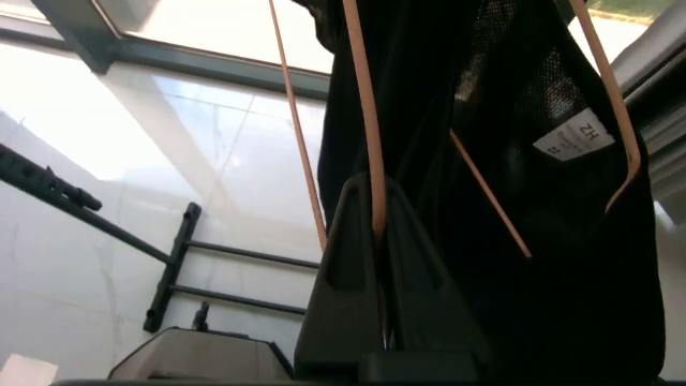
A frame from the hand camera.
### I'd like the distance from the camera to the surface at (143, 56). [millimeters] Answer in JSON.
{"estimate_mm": 1344}

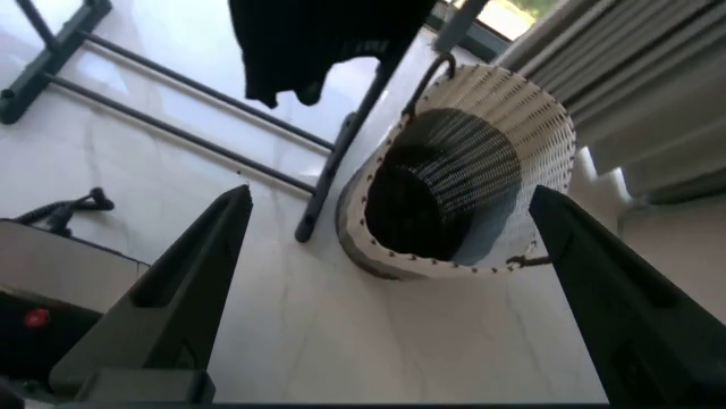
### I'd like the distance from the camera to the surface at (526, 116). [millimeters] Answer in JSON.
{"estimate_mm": 820}

